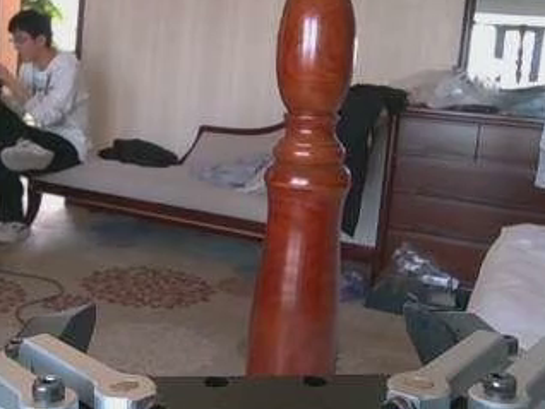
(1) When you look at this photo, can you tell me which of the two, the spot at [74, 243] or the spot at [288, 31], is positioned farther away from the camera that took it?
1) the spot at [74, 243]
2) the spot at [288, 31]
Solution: 1) the spot at [74, 243]
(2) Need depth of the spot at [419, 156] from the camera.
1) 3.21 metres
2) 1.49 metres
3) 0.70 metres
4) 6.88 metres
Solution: 1) 3.21 metres
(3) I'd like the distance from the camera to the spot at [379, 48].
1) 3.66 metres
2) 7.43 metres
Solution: 1) 3.66 metres
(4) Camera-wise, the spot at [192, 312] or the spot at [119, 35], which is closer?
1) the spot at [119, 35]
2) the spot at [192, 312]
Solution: 2) the spot at [192, 312]
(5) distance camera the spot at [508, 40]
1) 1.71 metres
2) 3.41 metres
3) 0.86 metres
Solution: 2) 3.41 metres
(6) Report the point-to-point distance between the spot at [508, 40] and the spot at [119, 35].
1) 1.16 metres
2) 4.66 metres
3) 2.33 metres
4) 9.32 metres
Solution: 3) 2.33 metres
